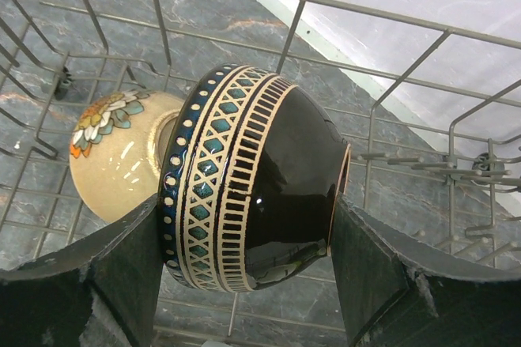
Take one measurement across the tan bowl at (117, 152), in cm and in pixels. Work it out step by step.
True size ≈ 9.6 cm
Edge pixels: (98, 216), (135, 90)
Apparent size = √((135 - 98)² + (216 - 90)²) = 131 px
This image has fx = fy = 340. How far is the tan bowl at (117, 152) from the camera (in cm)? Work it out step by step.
Distance from the camera = focal length · true size / apparent size = 340 · 9.6 / 131 = 24.9 cm
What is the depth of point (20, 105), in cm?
36.3
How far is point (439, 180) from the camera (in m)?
0.35
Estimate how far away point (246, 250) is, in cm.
12.2
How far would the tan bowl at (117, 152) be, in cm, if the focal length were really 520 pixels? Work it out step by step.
Distance from the camera = focal length · true size / apparent size = 520 · 9.6 / 131 = 38.1 cm
